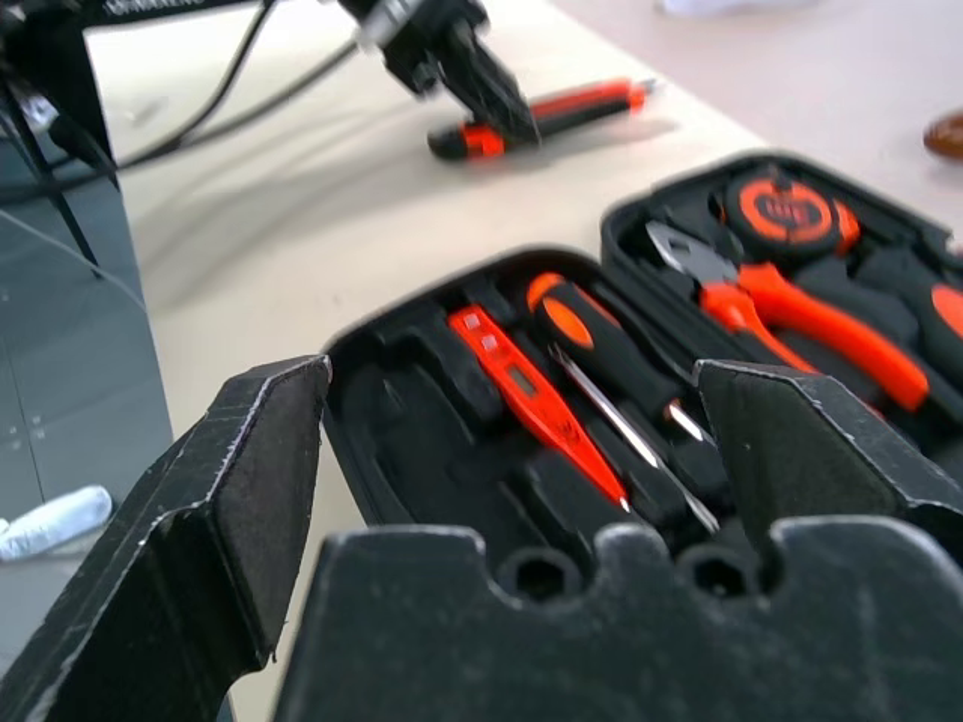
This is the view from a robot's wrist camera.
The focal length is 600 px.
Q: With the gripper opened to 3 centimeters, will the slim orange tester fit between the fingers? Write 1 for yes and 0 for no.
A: 1
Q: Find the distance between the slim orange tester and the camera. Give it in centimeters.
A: 23.2
